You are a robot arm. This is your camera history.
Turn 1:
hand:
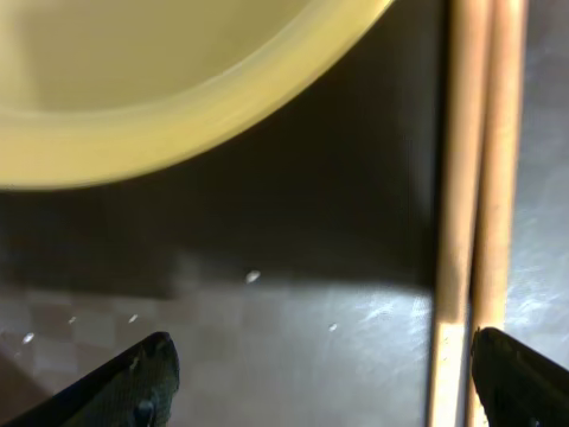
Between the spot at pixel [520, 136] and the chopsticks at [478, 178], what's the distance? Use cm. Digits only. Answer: 1.4
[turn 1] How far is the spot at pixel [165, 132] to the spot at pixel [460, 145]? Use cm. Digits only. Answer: 7.2
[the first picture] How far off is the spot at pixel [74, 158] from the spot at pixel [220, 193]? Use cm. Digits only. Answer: 3.6
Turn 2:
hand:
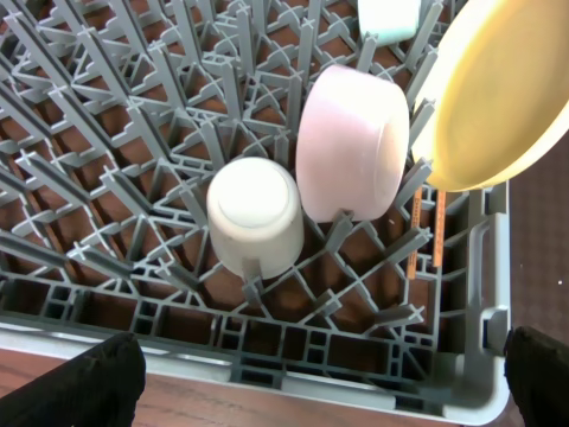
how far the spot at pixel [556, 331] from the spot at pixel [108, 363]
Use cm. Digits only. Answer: 37.5
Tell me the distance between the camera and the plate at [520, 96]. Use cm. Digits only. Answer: 26.3
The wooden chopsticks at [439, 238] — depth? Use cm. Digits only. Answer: 32.7
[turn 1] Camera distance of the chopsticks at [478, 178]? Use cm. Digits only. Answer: 9.4
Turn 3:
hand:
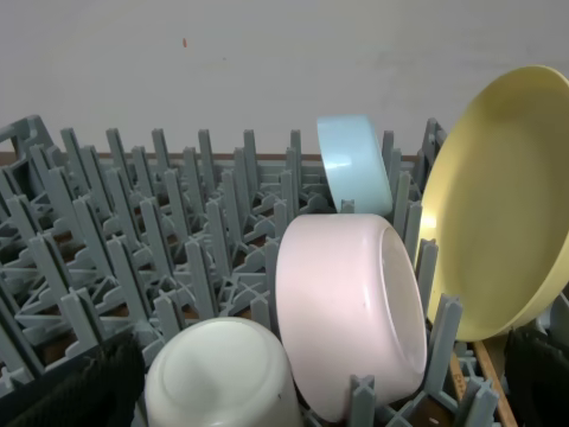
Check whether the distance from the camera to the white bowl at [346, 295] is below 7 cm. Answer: No
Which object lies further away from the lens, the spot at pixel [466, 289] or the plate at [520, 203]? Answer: spot at pixel [466, 289]
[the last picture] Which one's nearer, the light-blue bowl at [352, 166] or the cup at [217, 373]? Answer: cup
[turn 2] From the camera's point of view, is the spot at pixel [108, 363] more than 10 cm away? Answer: No
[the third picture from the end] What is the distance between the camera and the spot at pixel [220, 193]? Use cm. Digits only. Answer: 10.3
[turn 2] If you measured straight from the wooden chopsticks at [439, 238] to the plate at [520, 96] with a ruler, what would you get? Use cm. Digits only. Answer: 12.9
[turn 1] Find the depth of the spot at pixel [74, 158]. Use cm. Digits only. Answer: 10.0
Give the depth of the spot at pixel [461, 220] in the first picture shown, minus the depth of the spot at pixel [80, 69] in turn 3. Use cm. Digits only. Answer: -48.8
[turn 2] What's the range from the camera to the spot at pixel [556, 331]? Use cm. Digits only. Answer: 32.1
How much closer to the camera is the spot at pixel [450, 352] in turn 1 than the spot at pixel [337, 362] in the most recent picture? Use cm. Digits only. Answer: 6.1
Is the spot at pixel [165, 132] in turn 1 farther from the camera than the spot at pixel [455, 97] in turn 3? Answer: No
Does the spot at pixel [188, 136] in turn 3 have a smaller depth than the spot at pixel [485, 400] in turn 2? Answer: No
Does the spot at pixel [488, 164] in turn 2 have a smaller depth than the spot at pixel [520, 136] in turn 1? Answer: No
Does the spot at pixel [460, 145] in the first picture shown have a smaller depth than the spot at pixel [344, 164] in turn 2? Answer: Yes
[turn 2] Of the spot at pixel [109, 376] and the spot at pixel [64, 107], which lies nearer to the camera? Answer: spot at pixel [109, 376]
